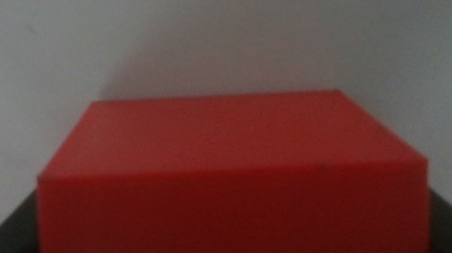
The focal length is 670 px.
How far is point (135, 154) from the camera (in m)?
0.099
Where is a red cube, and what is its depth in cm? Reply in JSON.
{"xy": [231, 203], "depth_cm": 9.0}
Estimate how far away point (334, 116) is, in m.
0.120
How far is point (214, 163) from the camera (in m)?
0.093
